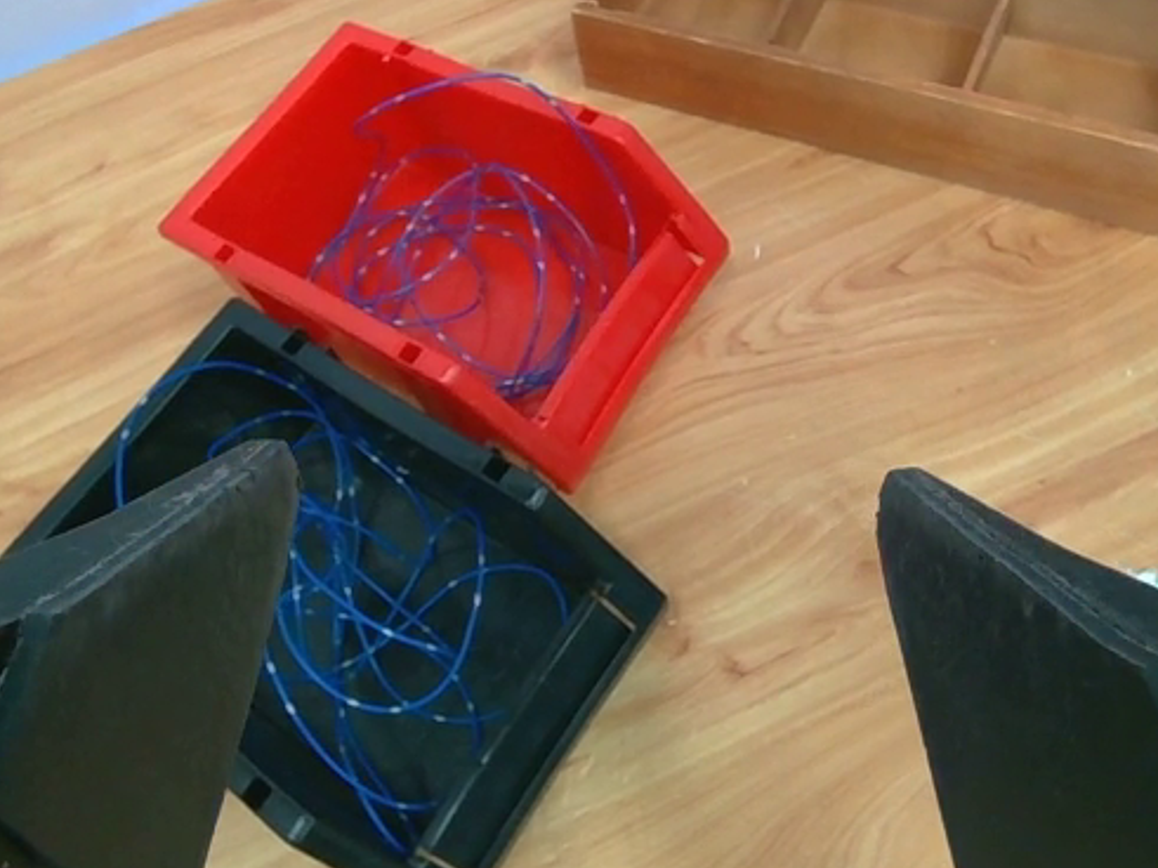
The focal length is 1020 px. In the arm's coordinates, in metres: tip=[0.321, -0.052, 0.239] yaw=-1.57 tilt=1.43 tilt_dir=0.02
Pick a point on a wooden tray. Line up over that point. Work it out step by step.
Wooden tray: at (831, 5)
Going straight down, the gripper lands at: (708, 762)
Error right in the picture ≈ 0.076 m
Error up in the picture ≈ 0.339 m
Picture right, in the arm's axes = (cos(yaw), sin(yaw)) = (cos(-1.57), sin(-1.57)) = (0.001, -1.000)
Picture up, in the arm's axes = (-sin(yaw), cos(yaw)) = (1.000, 0.001)
Move = error right × picture right + error up × picture up = 0.076 × (0.001, -1.000) + 0.339 × (1.000, 0.001) = (0.339, -0.076) m
Goal = tip + move = (0.321, -0.052) + (0.339, -0.076) = (0.660, -0.128) m
Distance to move = √(0.339² + (-0.076)²) = 0.347 m
Lined up already (within 0.02 m)? 0.347 ≥ 0.02, so no
